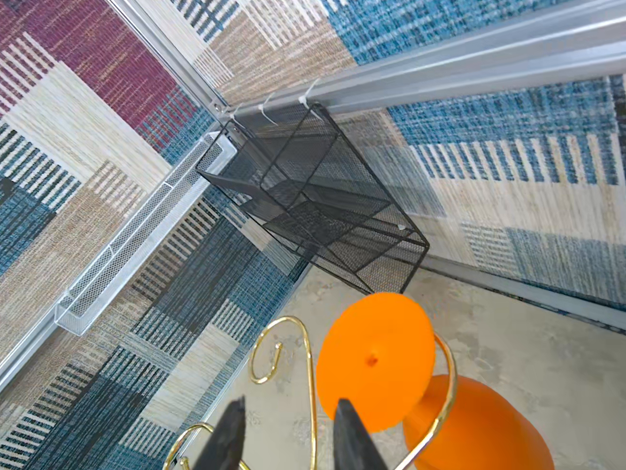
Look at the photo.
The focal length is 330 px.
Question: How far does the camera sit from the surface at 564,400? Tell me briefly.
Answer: Around 40.9 cm.

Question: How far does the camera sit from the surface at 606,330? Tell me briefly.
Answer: Around 42.6 cm.

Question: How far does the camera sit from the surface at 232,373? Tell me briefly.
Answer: Around 86.6 cm.

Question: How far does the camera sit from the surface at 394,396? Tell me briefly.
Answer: Around 16.2 cm.

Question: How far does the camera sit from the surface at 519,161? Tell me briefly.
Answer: Around 37.2 cm.

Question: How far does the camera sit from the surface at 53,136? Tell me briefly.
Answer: Around 57.1 cm.

